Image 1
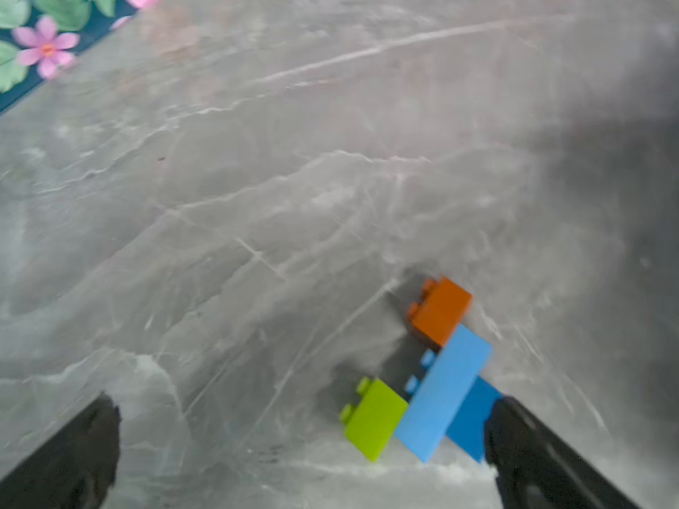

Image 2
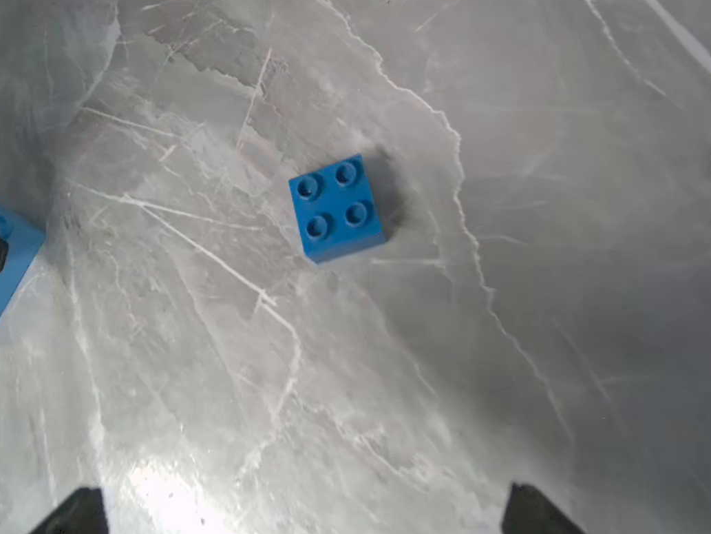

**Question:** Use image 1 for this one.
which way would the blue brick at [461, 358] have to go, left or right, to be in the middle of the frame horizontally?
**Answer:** left

